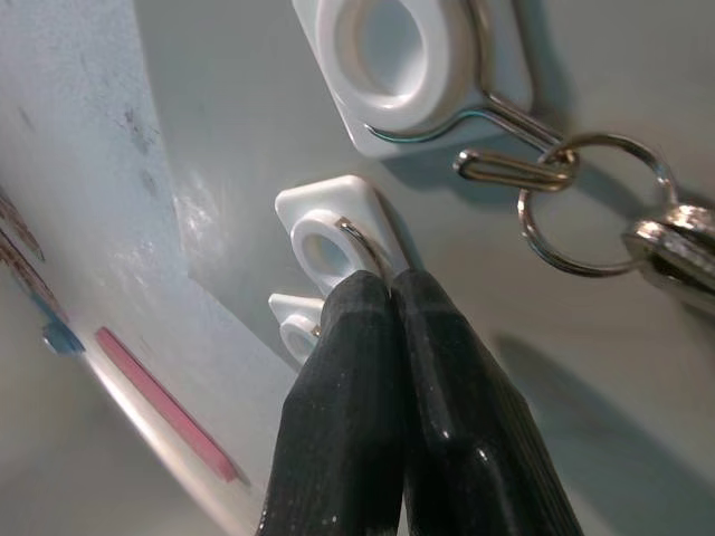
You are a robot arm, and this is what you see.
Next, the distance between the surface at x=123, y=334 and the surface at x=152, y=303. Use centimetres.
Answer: about 23.2cm
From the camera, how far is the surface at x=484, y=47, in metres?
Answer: about 0.071m
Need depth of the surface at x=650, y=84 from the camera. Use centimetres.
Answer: about 6.5cm
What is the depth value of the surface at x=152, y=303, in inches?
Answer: about 14.3in
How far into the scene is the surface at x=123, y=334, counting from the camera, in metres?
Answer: about 0.551m
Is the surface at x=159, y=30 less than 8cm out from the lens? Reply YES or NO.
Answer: NO
